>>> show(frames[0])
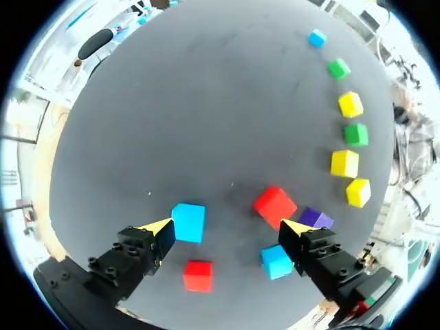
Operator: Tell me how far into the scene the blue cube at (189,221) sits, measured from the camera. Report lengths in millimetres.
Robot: 125 millimetres
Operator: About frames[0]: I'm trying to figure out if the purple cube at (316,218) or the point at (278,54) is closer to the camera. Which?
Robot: The purple cube at (316,218)
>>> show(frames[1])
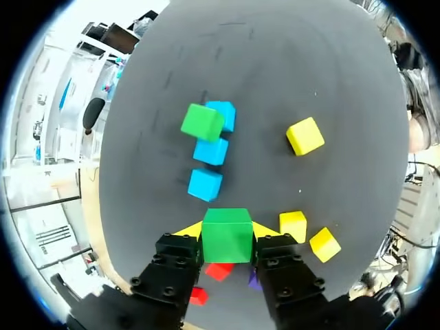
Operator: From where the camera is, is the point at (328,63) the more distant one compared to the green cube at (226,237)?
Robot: Yes
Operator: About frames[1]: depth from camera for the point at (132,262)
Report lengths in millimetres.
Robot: 276 millimetres
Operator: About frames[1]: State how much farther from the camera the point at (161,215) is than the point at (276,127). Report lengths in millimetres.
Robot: 57 millimetres
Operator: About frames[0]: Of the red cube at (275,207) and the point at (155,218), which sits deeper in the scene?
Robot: The point at (155,218)
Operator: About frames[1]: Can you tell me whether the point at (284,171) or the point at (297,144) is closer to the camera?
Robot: The point at (297,144)
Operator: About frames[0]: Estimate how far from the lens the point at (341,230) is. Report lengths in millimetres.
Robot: 165 millimetres
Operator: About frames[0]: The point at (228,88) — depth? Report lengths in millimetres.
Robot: 158 millimetres
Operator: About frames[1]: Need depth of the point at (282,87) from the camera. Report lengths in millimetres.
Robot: 160 millimetres
